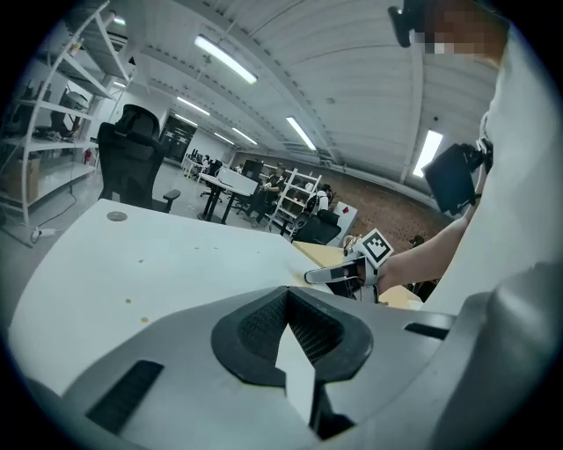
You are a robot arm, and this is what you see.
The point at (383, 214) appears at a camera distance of 9.8 ft.
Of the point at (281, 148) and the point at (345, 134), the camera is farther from the point at (281, 148).
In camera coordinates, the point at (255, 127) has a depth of 13.3 ft.
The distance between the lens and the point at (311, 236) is 5.6 ft.
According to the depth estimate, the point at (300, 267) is 1.6 ft from the camera.
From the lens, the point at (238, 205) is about 13.7 ft away.
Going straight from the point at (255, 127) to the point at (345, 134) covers 10.4 ft.
